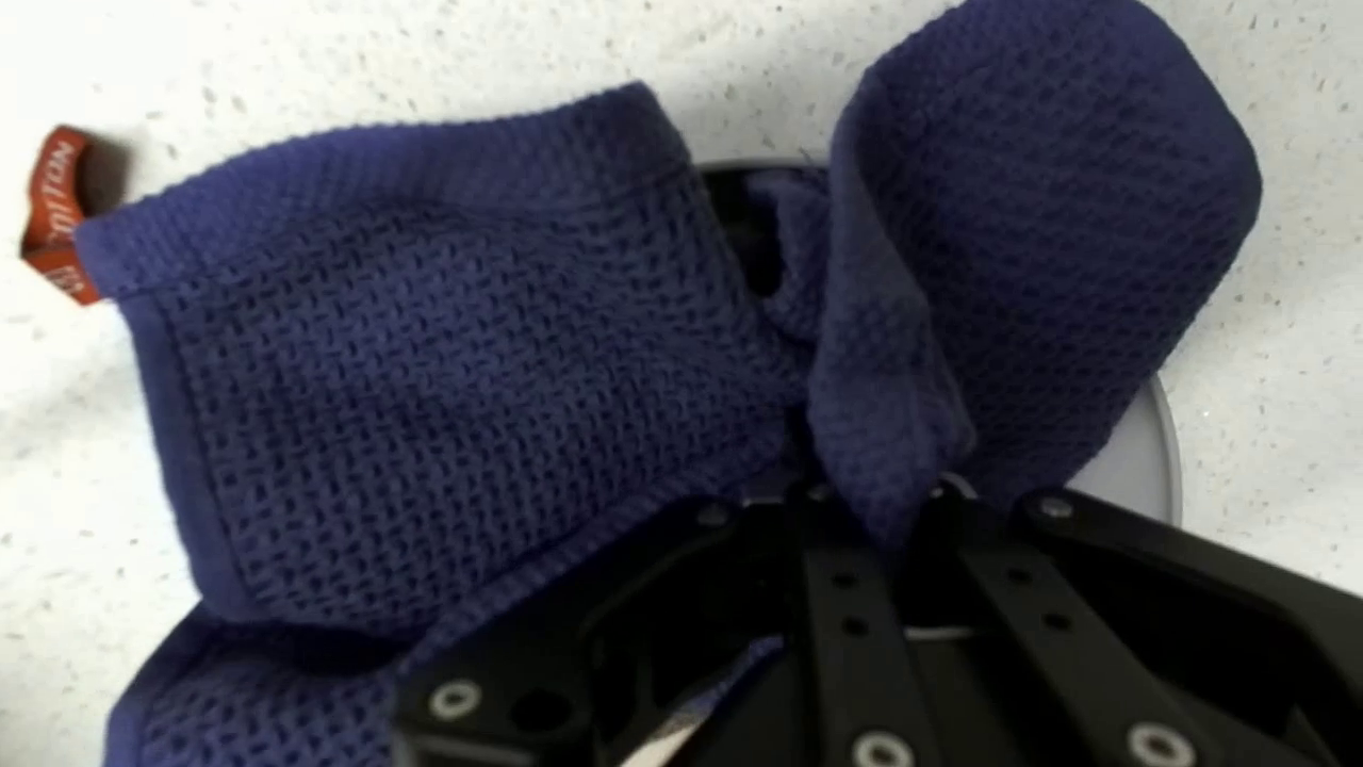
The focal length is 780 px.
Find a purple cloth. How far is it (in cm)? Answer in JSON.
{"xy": [479, 394], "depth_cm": 14.0}
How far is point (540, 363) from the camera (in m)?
0.141
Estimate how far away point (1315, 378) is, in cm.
24.9
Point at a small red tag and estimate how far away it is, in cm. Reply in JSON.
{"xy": [56, 192], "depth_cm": 15.5}
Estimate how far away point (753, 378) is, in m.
0.145
